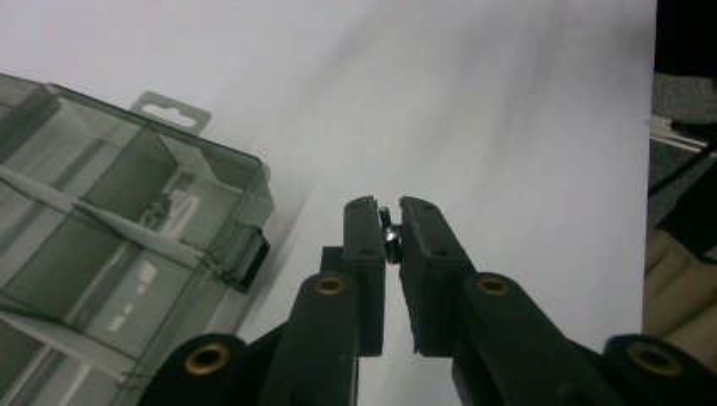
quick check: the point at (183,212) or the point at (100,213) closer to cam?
point at (100,213)

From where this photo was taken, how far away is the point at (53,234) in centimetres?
15.2

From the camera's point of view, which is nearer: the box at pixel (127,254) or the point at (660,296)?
box at pixel (127,254)

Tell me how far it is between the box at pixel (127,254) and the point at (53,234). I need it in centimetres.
3.8

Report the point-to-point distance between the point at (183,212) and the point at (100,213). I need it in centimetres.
4.5

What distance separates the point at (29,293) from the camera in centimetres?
15.1

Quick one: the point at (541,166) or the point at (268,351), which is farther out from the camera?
point at (541,166)

